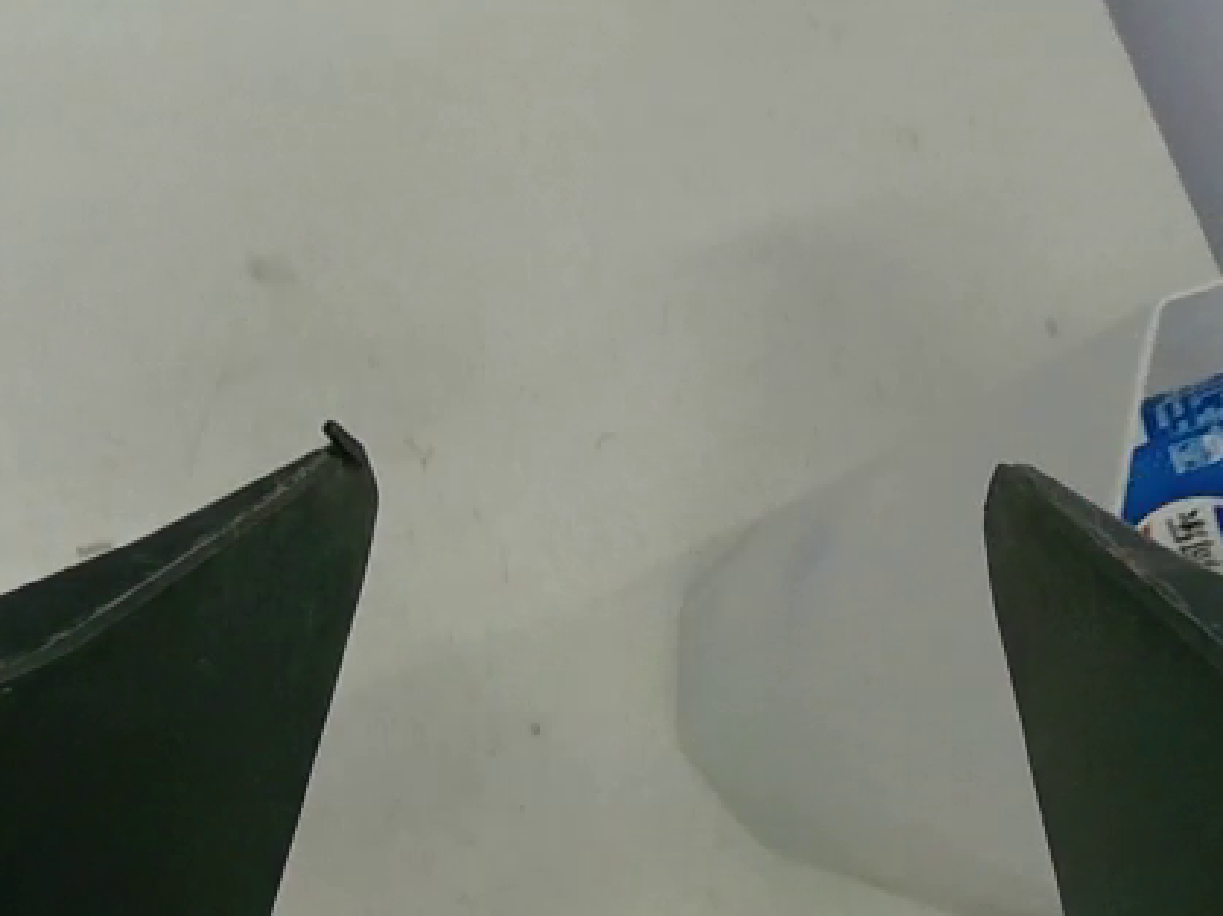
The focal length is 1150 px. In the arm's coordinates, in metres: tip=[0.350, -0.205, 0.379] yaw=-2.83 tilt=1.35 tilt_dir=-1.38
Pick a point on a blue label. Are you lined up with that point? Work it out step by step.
Blue label: pixel (1221, 491)
Where the gripper would land, going straight down: (263, 731)
Gap right in the image ≈ 0.236 m
Gap up in the image ≈ 0.065 m
Image right, in the arm's axes = (cos(yaw), sin(yaw)) = (cos(-2.83), sin(-2.83)) = (-0.952, -0.307)
Image up, in the arm's axes = (-sin(yaw), cos(yaw)) = (0.307, -0.952)
Move = gap right * image right + gap up * image up = 0.236 * (-0.952, -0.307) + 0.065 * (0.307, -0.952) = (-0.205, -0.134) m
New position = tip + move = (0.350, -0.205) + (-0.205, -0.134) = (0.145, -0.339) m
Length of the move = sqrt((-0.205)^2 + (-0.134)^2) = 0.245 m
Lined up (within 0.02 m)? 0.245 >= 0.02, so no
